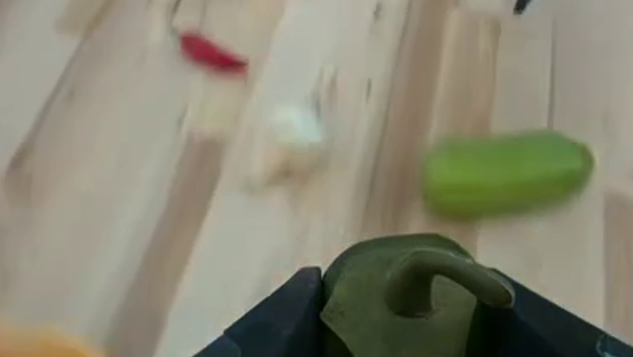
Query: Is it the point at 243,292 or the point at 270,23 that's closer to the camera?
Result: The point at 243,292.
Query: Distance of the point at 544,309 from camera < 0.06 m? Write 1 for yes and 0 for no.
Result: 0
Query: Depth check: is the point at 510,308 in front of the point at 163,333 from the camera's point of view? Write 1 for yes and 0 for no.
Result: 1
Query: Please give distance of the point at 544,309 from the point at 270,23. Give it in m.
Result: 0.369 m.
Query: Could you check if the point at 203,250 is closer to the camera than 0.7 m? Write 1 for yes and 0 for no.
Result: 1
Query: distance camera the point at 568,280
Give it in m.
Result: 0.324 m.
